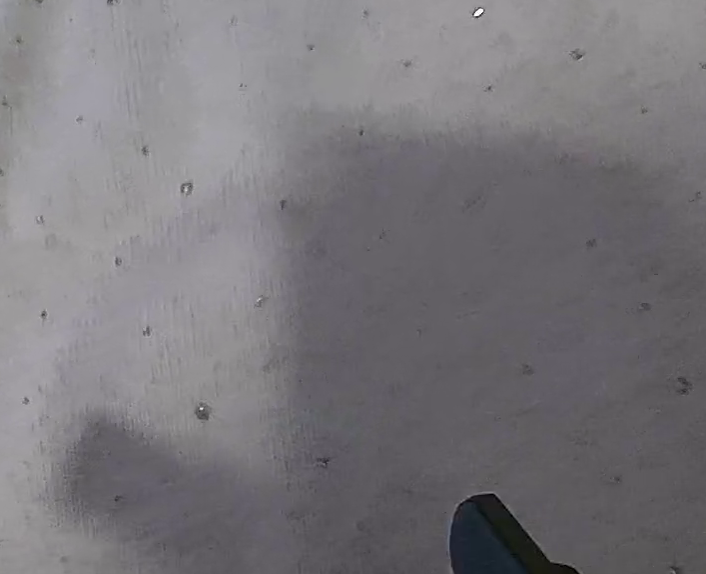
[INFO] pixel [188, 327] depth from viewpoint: 6.6 in
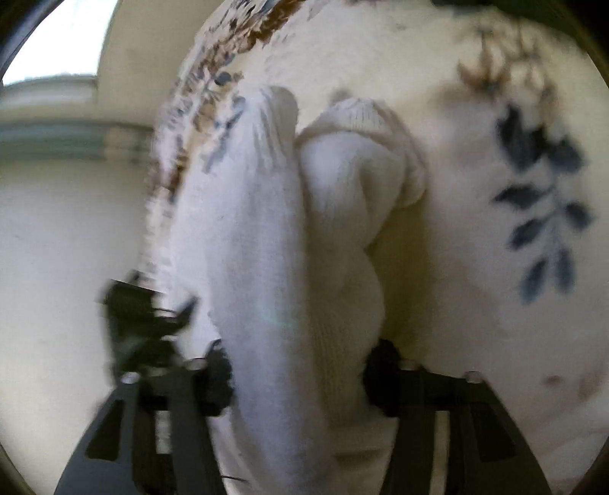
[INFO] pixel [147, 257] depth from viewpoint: 22.4 in
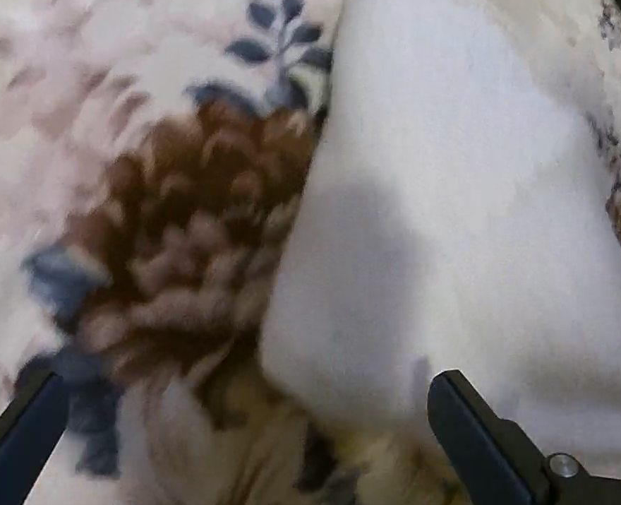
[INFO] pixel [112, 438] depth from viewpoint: 5.9 in
